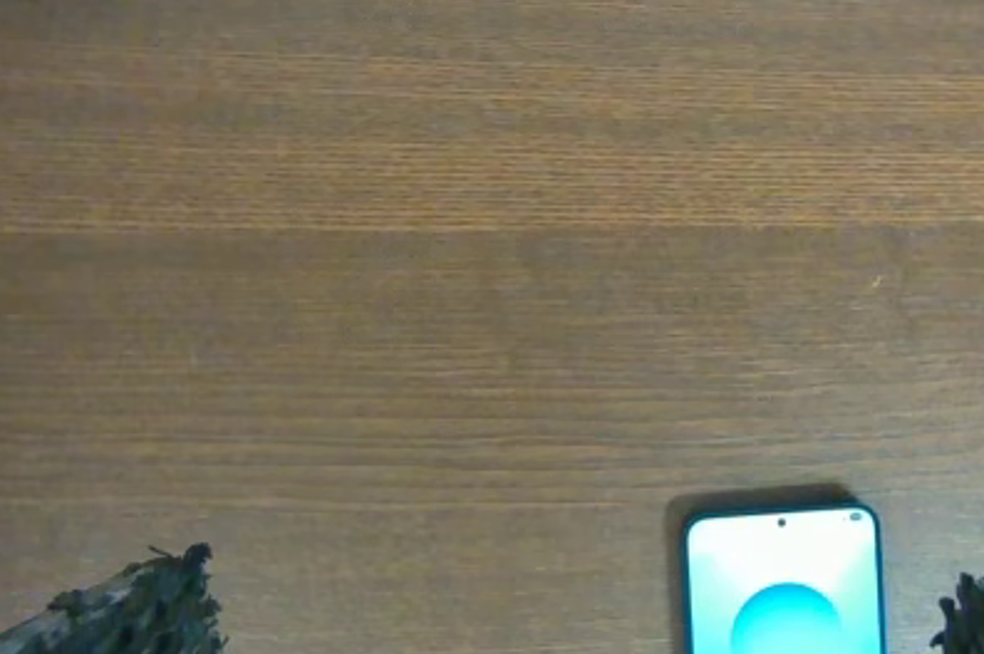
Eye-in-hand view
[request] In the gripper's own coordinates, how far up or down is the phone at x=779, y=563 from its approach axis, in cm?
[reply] down 13.9 centimetres
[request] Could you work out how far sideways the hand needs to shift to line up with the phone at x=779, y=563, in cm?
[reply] right 6.9 centimetres
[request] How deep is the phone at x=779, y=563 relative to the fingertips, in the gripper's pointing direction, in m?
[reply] 0.160 metres
